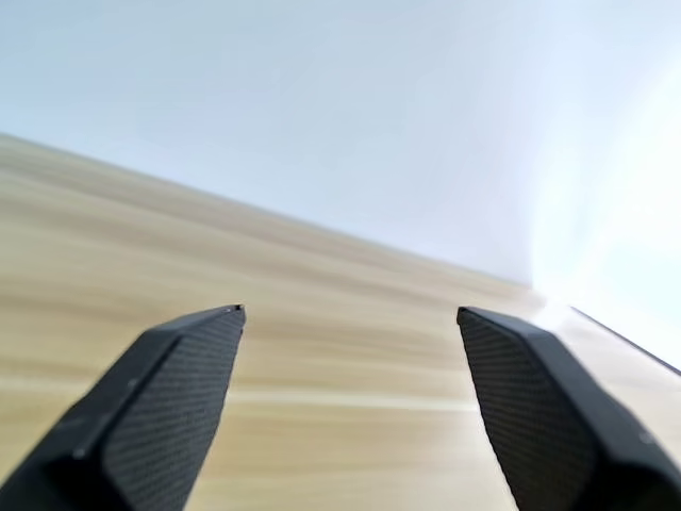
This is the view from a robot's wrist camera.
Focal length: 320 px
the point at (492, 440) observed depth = 81 mm.
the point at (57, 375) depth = 173 mm.
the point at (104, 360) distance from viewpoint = 191 mm.
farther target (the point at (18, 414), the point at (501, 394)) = The point at (18, 414).
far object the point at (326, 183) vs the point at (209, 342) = The point at (326, 183).
